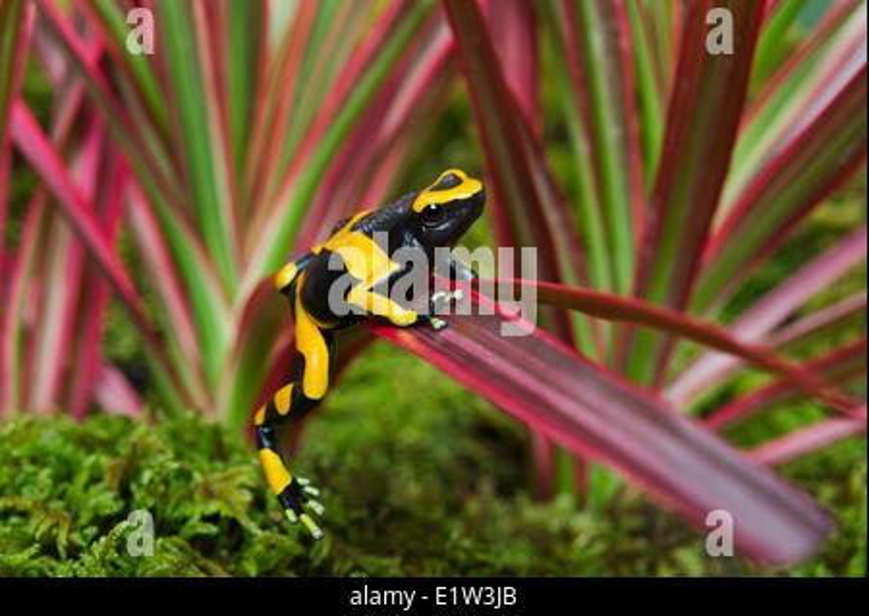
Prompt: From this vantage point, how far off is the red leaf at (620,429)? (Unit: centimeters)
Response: 13.9 cm

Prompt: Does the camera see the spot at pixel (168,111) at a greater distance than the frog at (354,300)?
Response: Yes

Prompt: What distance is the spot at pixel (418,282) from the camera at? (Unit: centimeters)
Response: 13.4 cm

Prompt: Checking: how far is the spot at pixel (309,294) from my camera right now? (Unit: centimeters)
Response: 13.5 cm

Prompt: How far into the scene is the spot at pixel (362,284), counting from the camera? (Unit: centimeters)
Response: 13.1 cm

